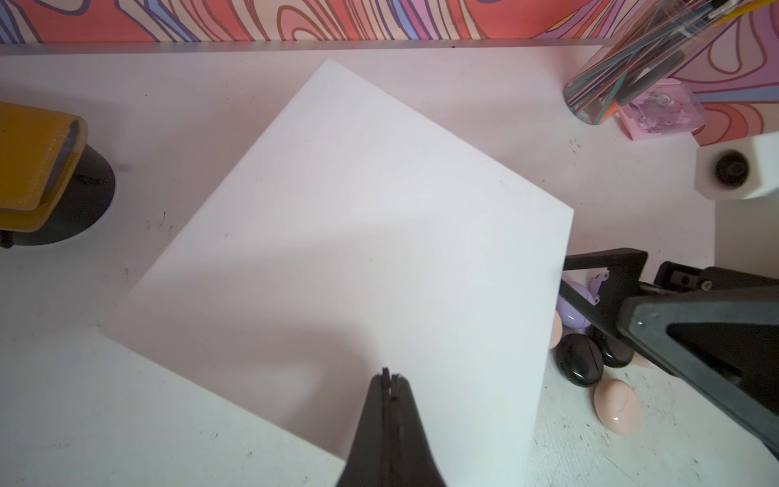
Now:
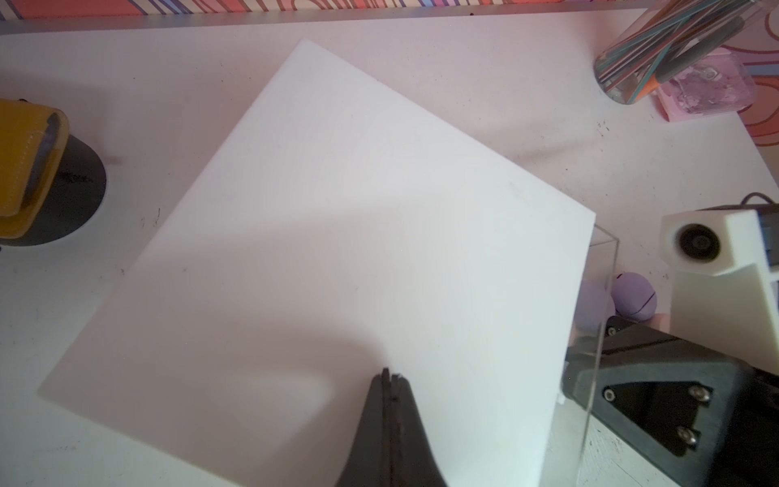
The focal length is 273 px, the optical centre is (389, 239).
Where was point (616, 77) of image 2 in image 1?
[582, 101]
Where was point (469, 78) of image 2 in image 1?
[453, 101]
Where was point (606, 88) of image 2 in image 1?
[575, 110]
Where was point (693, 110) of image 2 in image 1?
[652, 130]
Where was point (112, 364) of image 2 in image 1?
[147, 308]
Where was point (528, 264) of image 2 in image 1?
[506, 239]
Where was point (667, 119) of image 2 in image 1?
[631, 138]
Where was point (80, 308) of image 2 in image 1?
[83, 305]
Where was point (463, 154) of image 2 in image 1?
[447, 148]
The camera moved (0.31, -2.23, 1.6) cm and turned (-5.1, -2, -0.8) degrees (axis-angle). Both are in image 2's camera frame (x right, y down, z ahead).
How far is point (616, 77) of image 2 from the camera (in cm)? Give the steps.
Same point in image 1: (582, 101)
Lens distortion: small, but non-square pixels can throw off triangulation
Depth: about 38.4 cm
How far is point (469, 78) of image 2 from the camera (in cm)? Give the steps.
Same point in image 1: (453, 101)
Lens distortion: small, but non-square pixels can throw off triangulation
Depth: about 34.8 cm
